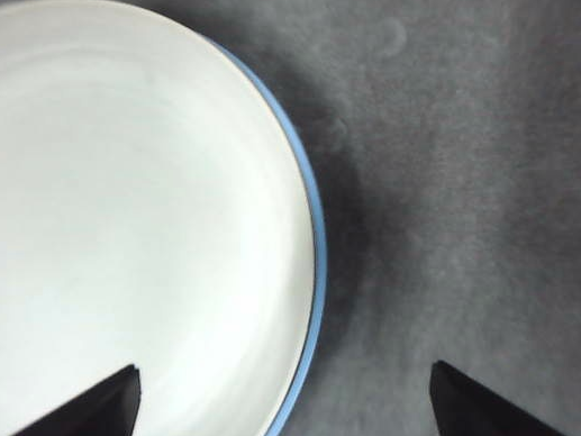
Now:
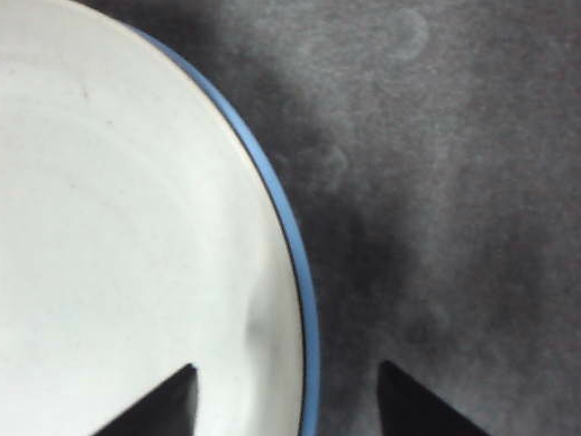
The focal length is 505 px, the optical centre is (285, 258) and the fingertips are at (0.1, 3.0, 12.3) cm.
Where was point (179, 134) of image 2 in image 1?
[227, 113]
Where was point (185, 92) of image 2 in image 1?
[236, 82]
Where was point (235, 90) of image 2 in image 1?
[263, 78]
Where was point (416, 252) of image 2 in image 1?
[397, 195]
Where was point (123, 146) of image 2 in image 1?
[180, 119]
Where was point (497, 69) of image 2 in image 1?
[456, 62]
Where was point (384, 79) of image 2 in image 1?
[374, 69]
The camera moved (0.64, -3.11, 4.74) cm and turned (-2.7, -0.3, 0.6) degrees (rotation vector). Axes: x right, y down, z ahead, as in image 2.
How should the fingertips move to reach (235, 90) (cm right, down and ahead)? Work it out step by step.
Same point in image 1: (263, 78)
Lens distortion: small
Corrected for the turn = (263, 78) rotated by (2.7, 0.3, -0.6) degrees = (263, 51)
Parallax in y = 51 - 90 = -39 px
Pixels from centre = 51 - 258 = -207 px
Depth = (focal length * move down - pixels from centre * move ahead) / parallax = (505 * (-3.11) - (-207) * 4.74) / (-39) = (-1570.55 - (-981.18)) / (-39) = -589.37 / (-39) = 15.1 cm
Right of the camera = (x - centre x) * depth / focal length = (235 - 285) * 15.1 / 505 = -1.5 cm
Down from the camera = (y - centre y) * depth / focal length = (90 - 258) * 15.1 / 505 = -5.0 cm
From the fingertips = (right, down, depth) - fingertips = (-1.5, -5.0, 15.1) - (0.1, 3.0, 12.3) = (-1.6, -8.0, 2.8) cm
Between the fingers? no
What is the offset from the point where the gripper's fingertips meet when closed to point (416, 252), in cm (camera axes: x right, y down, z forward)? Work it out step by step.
Same point in image 1: (397, 195)
Lens distortion: small
Corrected for the turn = (397, 195) rotated by (2.7, 0.3, -0.6) degrees = (400, 169)
Parallax in y = 169 - 252 = -83 px
Pixels from centre = 169 - 258 = -89 px
Depth = (focal length * move down - pixels from centre * move ahead) / parallax = (505 * (-3.11) - (-89) * 4.74) / (-83) = (-1570.55 - (-421.86)) / (-83) = -1148.69 / (-83) = 13.8 cm
Right of the camera = (x - centre x) * depth / focal length = (416 - 285) * 13.8 / 505 = 3.6 cm
Down from the camera = (y - centre y) * depth / focal length = (252 - 258) * 13.8 / 505 = -0.2 cm
From the fingertips = (right, down, depth) - fingertips = (3.6, -0.2, 13.8) - (0.1, 3.0, 12.3) = (3.5, -3.2, 1.5) cm
Between the fingers? no
